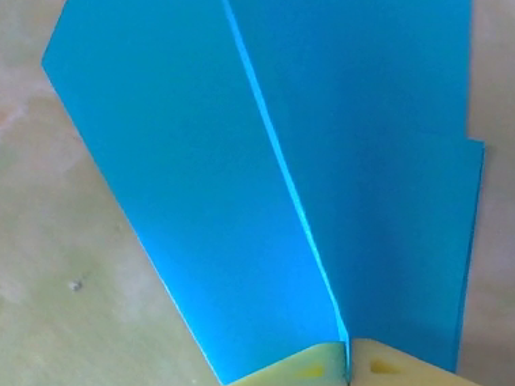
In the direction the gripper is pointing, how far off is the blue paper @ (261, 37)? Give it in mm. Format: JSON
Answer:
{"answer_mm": 53}
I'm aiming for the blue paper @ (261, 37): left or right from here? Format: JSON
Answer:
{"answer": "left"}
